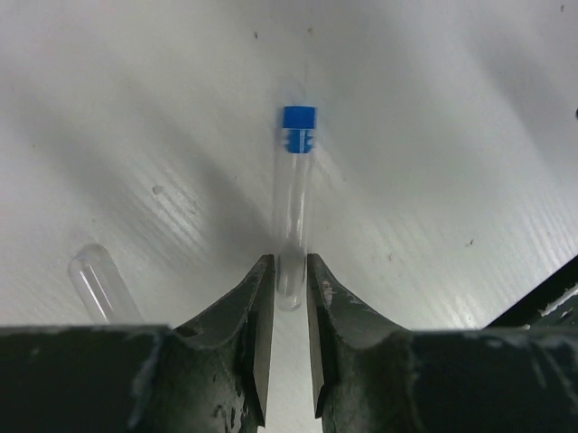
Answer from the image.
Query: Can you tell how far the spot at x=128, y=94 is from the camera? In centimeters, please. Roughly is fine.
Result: 13 cm
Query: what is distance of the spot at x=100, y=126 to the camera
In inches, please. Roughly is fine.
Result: 5 in
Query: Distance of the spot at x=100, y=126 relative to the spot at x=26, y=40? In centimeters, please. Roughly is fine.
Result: 4 cm
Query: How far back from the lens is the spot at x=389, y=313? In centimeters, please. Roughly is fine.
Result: 17 cm
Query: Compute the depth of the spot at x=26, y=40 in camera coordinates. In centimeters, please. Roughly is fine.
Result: 12 cm
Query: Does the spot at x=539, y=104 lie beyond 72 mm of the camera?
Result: Yes
